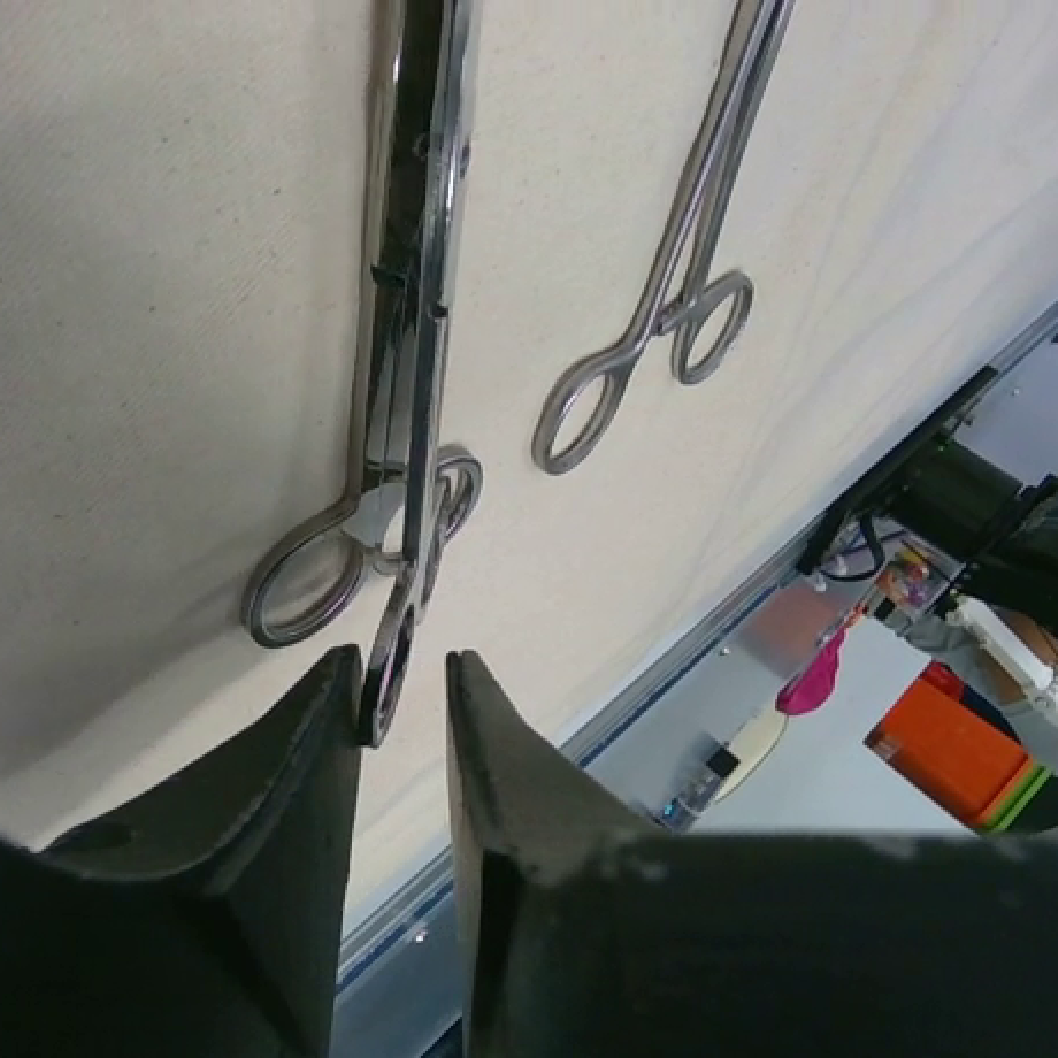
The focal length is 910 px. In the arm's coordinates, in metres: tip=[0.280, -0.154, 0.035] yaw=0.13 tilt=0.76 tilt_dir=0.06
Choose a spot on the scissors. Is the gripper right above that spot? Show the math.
Scissors: at (707, 182)
Where the gripper would land: (325, 585)
Error right in the picture ≈ 0.089 m
Error up in the picture ≈ 0.042 m
Picture right, in the arm's axes = (cos(yaw), sin(yaw)) = (cos(0.13), sin(0.13)) = (0.992, 0.130)
Picture up, in the arm's axes = (-sin(yaw), cos(yaw)) = (-0.130, 0.992)
Move = error right * picture right + error up * picture up = 0.089 * (0.992, 0.130) + 0.042 * (-0.130, 0.992) = (0.083, 0.053) m
Target = tip + move = (0.280, -0.154) + (0.083, 0.053) = (0.363, -0.101) m
Distance to move = sqrt(0.083^2 + 0.053^2) = 0.098 m
Lined up (within 0.02 m)? 0.098 >= 0.02, so no
